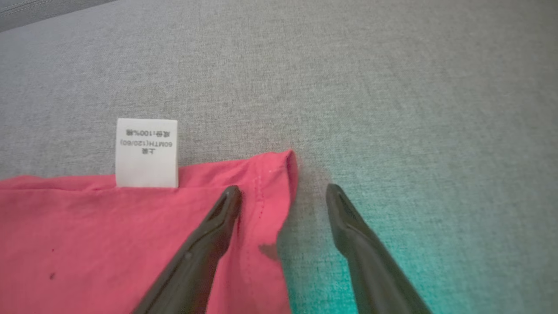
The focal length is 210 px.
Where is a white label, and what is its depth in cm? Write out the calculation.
Pixel: (146, 135)
Edge pixels: (146, 119), (146, 186)
Apparent size = 186 − 119 = 67 px
Real size ≈ 3.1 cm
Depth = focal length × real size ÷ apparent size = 210 × 3.1 ÷ 67 = 9.7 cm
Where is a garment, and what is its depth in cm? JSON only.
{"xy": [93, 234], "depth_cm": 9.7}
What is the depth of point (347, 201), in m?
0.093
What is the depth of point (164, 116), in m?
0.123
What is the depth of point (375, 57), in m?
0.132
